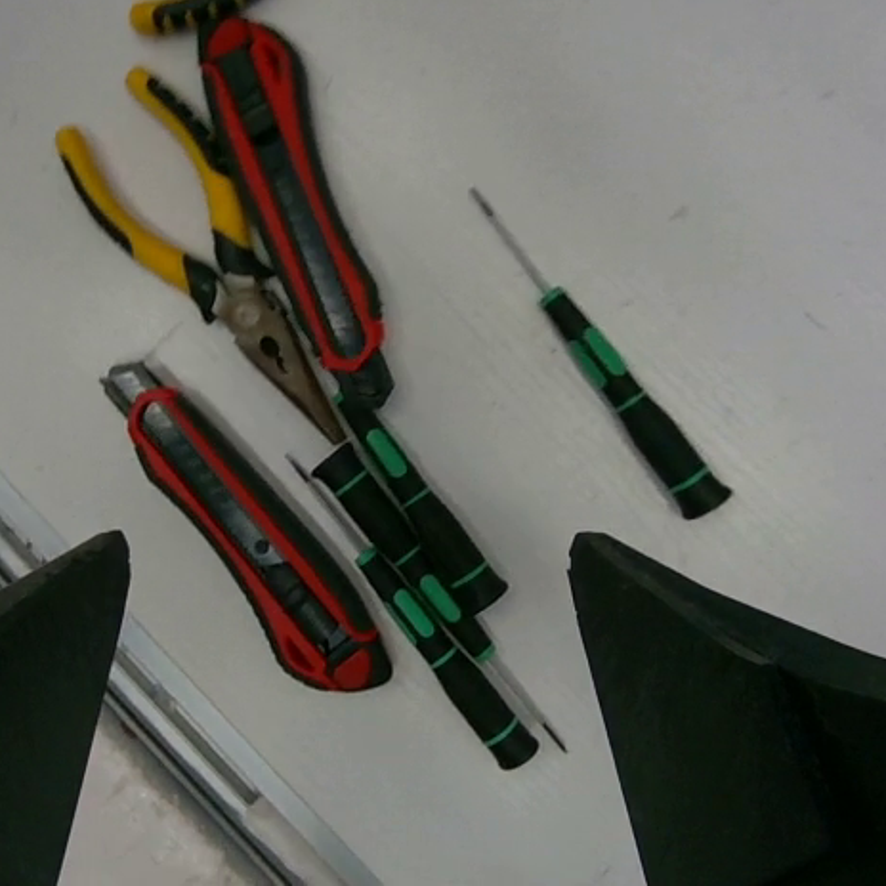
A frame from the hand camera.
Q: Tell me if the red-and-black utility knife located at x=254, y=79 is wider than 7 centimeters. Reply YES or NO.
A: NO
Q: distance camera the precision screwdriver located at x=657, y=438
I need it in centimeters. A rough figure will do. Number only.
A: 27
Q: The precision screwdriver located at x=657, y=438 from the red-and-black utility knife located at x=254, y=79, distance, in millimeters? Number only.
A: 196
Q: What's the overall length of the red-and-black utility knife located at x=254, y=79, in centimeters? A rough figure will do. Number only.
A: 15
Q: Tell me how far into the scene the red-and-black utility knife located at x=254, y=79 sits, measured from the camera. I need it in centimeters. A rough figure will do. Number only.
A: 27
